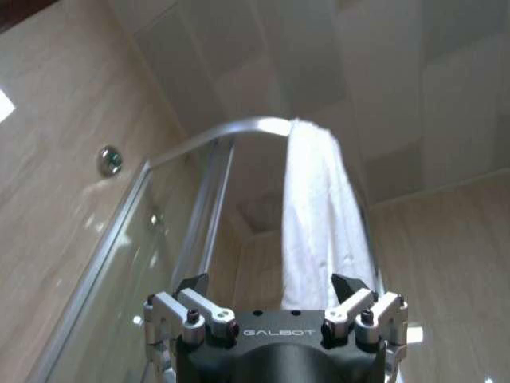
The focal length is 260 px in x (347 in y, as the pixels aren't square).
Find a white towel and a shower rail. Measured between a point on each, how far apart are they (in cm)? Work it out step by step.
White towel: pixel (324, 239), depth ≈ 63.5 cm
Shower rail: pixel (272, 125), depth ≈ 96.2 cm
Difference in the image plane ≈ 29.7 cm
Depth difference = 96.2 - 63.5 = 32.7 cm
Straight-line distance = √(difference in the image plane² + depth difference²) = √(29.7² + 32.7²) = 44.2 cm
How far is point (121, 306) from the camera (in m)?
0.886
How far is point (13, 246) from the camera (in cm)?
68.8
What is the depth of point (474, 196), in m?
1.370
